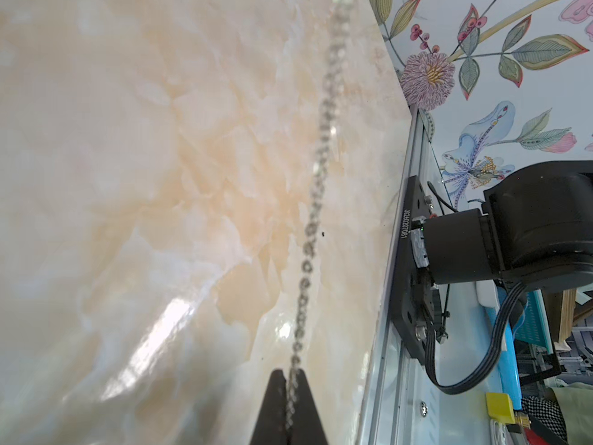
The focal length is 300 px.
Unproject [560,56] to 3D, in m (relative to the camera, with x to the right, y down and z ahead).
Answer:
(0.376, -0.222, 0.436)

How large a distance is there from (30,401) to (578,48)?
634 millimetres

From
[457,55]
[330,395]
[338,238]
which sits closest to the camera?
[330,395]

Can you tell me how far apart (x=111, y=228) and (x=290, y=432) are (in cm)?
6.8

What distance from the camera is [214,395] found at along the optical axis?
0.330 ft

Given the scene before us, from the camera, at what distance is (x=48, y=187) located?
2.92 inches

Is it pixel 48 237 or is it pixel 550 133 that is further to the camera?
pixel 550 133

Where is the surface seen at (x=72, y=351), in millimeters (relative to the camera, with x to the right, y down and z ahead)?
(-54, 29, 72)

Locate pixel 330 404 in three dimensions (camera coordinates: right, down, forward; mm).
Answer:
(17, 84, 153)

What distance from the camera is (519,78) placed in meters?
0.47

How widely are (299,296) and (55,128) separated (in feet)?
0.37

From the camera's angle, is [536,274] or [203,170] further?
[536,274]

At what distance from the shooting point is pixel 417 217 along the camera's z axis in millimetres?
333

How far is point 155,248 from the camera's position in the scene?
0.308ft

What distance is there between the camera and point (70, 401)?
0.230 feet

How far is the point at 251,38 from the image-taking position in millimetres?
159

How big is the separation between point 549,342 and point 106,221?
96.1 cm

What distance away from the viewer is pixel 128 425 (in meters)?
0.08

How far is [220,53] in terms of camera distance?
13.7 cm

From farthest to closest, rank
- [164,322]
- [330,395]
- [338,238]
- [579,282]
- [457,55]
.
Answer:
[457,55] → [579,282] → [338,238] → [330,395] → [164,322]

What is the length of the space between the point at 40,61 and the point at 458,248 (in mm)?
294

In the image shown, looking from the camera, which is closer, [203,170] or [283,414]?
[283,414]

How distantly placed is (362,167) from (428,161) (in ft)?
0.98
